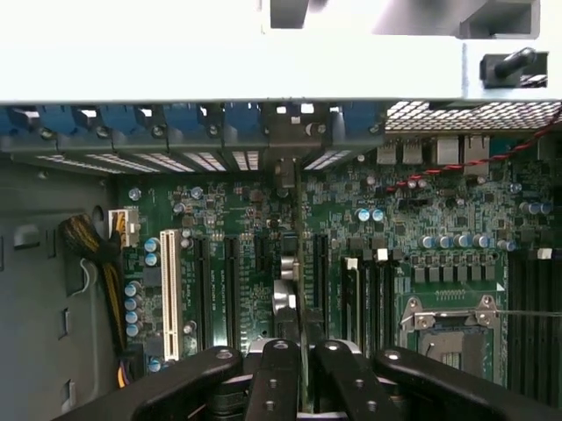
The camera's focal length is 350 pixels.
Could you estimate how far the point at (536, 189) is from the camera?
25.3 centimetres

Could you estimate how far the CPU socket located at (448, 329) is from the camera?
24.9 centimetres

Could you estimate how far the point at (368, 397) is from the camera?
7.9 centimetres

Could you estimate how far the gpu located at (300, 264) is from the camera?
16.9 centimetres

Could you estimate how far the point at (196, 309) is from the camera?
23.9 centimetres

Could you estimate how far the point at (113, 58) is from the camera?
8.6 centimetres

